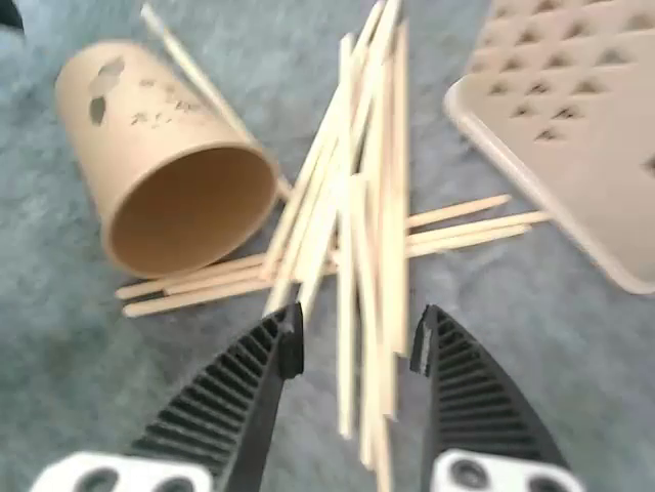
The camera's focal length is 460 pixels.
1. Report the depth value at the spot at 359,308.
214mm.
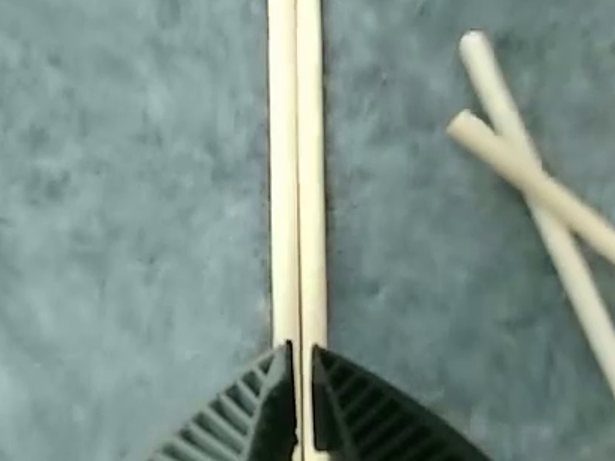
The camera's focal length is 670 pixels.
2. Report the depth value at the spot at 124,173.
147mm.
